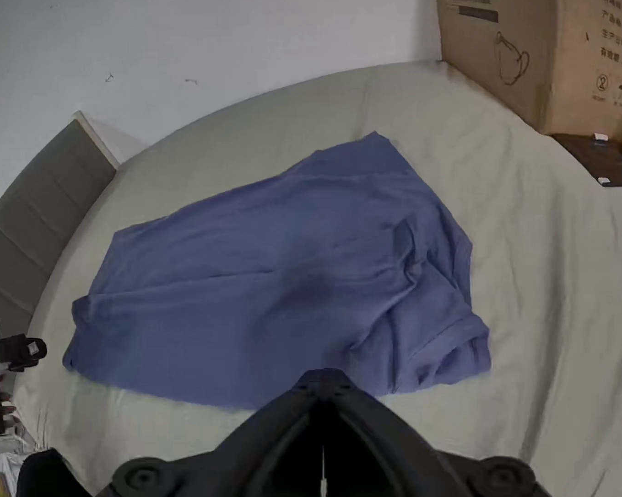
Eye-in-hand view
Now determine: point (120, 218) or point (507, 214), which is farther from the camera? point (120, 218)
Based on this photo, what's the distance between point (507, 214) and point (154, 254)? Measure in mm. 556
Estimate the camera's range to point (154, 254). Measure in mm. 422
